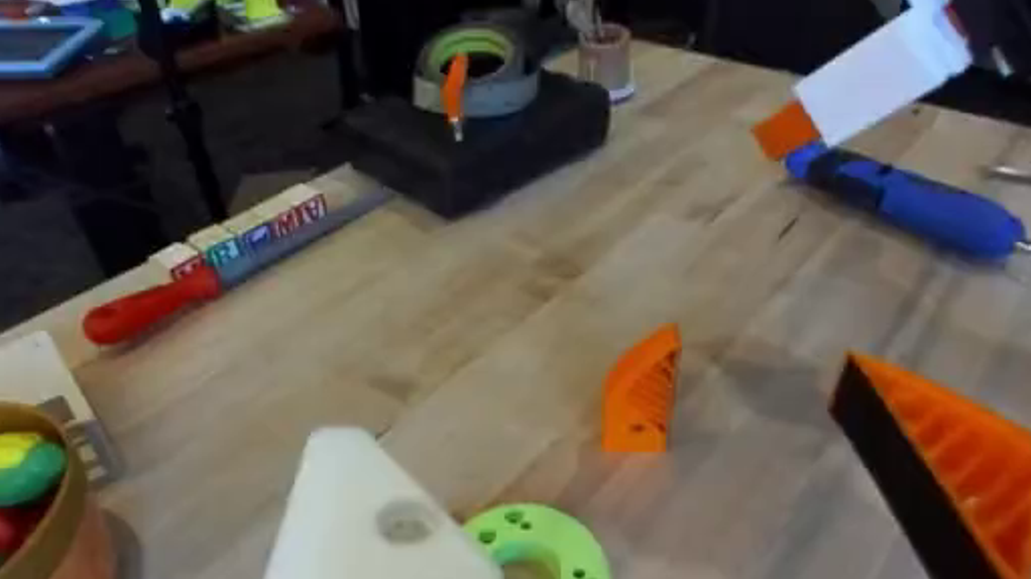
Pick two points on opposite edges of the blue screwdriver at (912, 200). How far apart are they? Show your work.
Physical size ≈ 4.2 cm
Edges: (902, 226), (922, 178)
Size in pixels = √((922 - 902)² + (226 - 178)²) = 52 px
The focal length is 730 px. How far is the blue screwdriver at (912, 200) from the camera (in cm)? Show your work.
Distance = focal length × physical size / size in pixels = 730 × 4.2 / 52 = 59.0 cm
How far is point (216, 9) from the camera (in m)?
1.420
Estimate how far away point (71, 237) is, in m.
2.311
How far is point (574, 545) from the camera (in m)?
0.386
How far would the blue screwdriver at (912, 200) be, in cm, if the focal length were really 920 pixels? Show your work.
Distance = focal length × physical size / size in pixels = 920 × 4.2 / 52 = 74.3 cm
